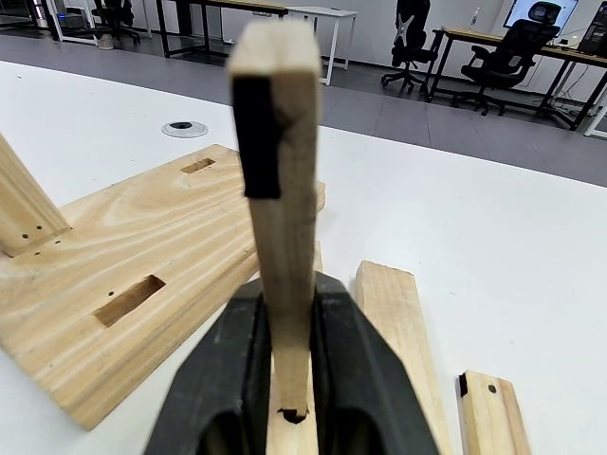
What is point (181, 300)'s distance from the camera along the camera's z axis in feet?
0.525

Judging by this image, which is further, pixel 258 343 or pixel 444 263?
pixel 444 263

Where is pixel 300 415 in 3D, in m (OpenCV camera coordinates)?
(0.000, 0.067, 0.117)

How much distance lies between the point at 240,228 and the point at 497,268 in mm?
222

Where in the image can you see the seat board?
(142,242)

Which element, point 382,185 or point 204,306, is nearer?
point 204,306

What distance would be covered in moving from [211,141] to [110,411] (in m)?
0.341

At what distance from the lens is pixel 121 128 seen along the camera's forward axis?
0.395 meters

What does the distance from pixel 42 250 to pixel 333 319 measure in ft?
0.663

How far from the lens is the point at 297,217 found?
5.8cm

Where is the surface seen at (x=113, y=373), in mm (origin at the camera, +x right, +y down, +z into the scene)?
(-87, 57, 134)

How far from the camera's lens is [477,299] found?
0.224m

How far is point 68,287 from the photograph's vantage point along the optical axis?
159 millimetres

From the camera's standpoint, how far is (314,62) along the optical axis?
4.2 centimetres

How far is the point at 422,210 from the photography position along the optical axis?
31.2cm

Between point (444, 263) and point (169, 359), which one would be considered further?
point (444, 263)

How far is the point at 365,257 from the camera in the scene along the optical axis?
246 mm

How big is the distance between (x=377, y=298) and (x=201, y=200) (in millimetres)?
152
